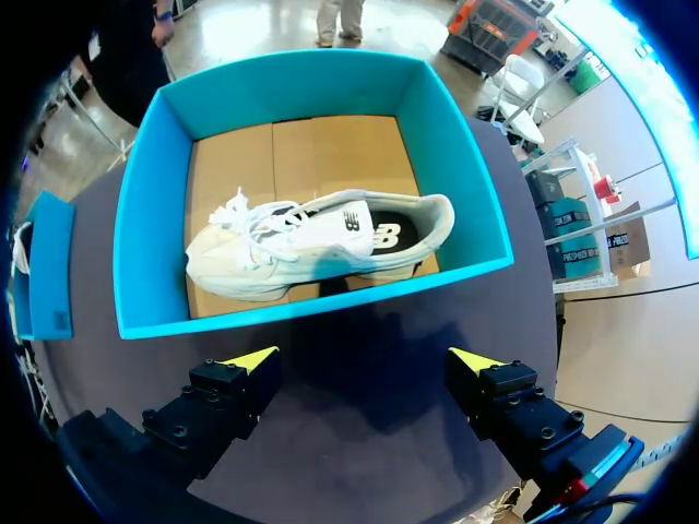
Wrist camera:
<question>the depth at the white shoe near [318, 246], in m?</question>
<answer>0.177 m.</answer>
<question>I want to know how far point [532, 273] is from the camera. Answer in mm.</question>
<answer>377 mm.</answer>
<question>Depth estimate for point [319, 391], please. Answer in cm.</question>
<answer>26.6 cm.</answer>
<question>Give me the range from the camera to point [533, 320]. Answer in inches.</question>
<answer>14.3 in.</answer>
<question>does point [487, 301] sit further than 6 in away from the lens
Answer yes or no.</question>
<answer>Yes.</answer>
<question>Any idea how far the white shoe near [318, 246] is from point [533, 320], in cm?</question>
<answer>43.7 cm.</answer>
